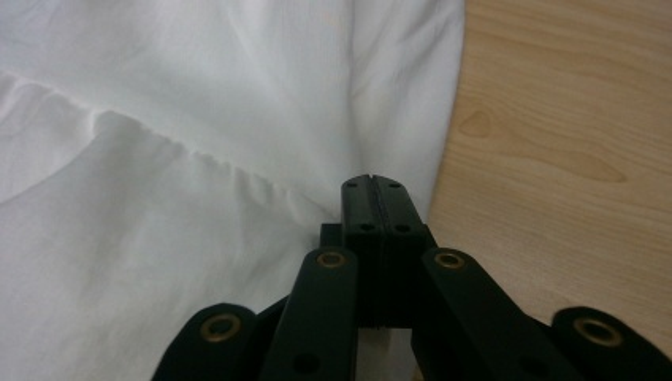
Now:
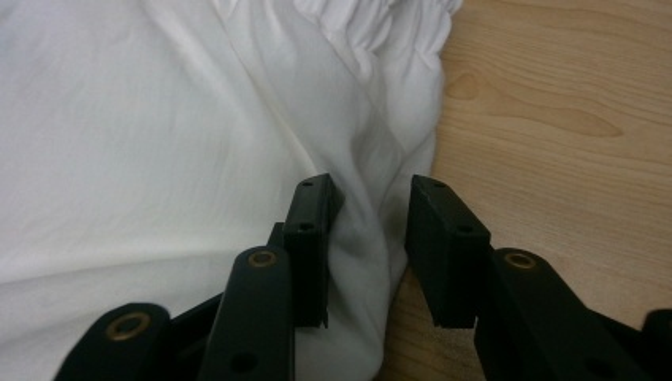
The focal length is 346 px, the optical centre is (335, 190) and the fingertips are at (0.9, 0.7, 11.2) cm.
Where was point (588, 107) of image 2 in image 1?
[594, 151]
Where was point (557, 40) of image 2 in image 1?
[564, 83]
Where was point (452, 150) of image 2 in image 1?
[466, 188]
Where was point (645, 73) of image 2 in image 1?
[646, 121]
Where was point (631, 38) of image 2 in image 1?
[633, 86]
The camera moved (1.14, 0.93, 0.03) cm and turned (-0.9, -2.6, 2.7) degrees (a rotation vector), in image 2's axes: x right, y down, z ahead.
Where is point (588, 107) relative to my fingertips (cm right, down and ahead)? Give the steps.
Same point in image 1: (594, 151)
Lens distortion: small
Corrected for the turn = (594, 151) rotated by (0.9, 2.6, -2.7) degrees = (618, 131)
Shift in x = 618 - 588 = 30 px
Pixels from centre = 618 - 335 = 283 px
Depth = (focal length * move right - pixels from centre * move ahead) / shift = (346 * 1.14 - 283 * 0.03) / 30 = (394.44 - 8.49) / 30 = 385.95 / 30 = 12.9 cm
Right of the camera ≈ 9.6 cm
Down from the camera ≈ -3.1 cm
Offset = (right, down, depth) - fingertips = (9.6, -3.1, 12.9) - (0.9, 0.7, 11.2) = (8.7, -3.8, 1.7) cm
Is that point where the fingertips would close? no
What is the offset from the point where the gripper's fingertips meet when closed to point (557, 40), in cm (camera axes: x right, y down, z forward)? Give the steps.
Same point in image 1: (564, 83)
Lens distortion: small
Corrected for the turn = (564, 83) rotated by (0.9, 2.6, -2.7) degrees = (583, 62)
Shift in x = 583 - 557 = 26 px
Pixels from centre = 583 - 335 = 248 px
Depth = (focal length * move right - pixels from centre * move ahead) / shift = (346 * 1.14 - 248 * 0.03) / 26 = (394.44 - 7.44) / 26 = 387 / 26 = 14.9 cm
Right of the camera = (x - centre x) * depth / focal length = (557 - 335) * 14.9 / 346 = 9.6 cm
Down from the camera = (y - centre y) * depth / focal length = (40 - 190) * 14.9 / 346 = -6.5 cm
Offset = (right, down, depth) - fingertips = (9.6, -6.5, 14.9) - (0.9, 0.7, 11.2) = (8.7, -7.2, 3.7) cm
Is that point where the fingertips would close? no
